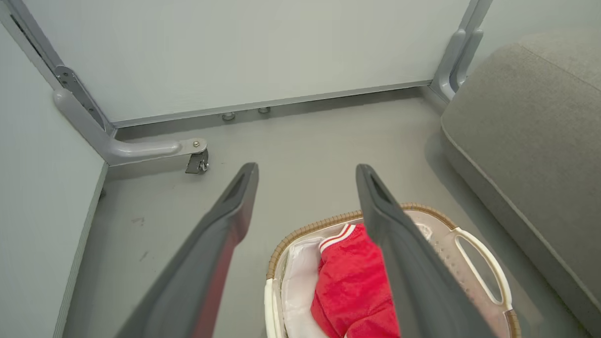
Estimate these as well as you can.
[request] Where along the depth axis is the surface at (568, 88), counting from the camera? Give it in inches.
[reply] 13.2 inches
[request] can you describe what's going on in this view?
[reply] two dark gripper fingers reach over a light basket with a brown rim, which has red fabric inside. the basket sits on a plain grey floor, with white panels on grey metal frames around the back and left. a grey upholstered piece of furniture is on the right.
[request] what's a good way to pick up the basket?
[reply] hold it by the pale handles
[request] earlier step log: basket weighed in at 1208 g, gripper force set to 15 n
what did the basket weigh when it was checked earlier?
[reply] it weighed 1208 g.
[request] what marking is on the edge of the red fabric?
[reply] white stripes
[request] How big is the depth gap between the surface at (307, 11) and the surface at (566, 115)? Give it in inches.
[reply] 7.0 inches
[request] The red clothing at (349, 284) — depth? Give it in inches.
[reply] 13.5 inches
